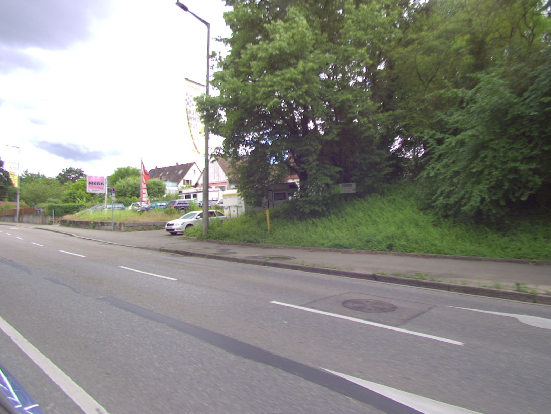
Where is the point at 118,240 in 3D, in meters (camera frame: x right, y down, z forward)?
(-8.76, 1.84, 19.26)

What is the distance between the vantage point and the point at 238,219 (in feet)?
71.9

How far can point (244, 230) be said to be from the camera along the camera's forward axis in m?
16.7

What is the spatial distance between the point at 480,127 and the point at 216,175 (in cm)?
3777

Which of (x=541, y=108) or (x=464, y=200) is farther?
(x=464, y=200)

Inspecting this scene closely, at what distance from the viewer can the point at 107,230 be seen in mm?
26931

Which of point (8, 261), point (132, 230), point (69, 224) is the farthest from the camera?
point (69, 224)

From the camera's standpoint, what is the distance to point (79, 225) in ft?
103

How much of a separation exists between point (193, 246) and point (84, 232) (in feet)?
53.3

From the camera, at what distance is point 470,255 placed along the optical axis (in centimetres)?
1007

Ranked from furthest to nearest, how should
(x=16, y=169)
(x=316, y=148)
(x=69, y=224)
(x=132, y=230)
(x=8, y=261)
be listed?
1. (x=16, y=169)
2. (x=69, y=224)
3. (x=132, y=230)
4. (x=316, y=148)
5. (x=8, y=261)

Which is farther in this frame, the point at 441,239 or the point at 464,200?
the point at 464,200

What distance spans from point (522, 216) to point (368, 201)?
636cm

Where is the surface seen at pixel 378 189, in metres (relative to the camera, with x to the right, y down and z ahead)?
(5.55, -0.94, 18.44)

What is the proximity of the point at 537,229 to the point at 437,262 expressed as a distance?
4.22 m

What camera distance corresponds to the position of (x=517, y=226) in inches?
439

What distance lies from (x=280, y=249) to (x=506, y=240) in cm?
738

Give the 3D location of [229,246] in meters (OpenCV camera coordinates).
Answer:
(-1.99, 1.64, 14.77)

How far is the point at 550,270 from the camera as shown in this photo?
7856 mm

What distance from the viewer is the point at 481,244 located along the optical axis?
10.7 metres

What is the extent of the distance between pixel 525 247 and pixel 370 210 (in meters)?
6.27

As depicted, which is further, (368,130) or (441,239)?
(368,130)

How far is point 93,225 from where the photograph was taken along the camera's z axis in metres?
28.7
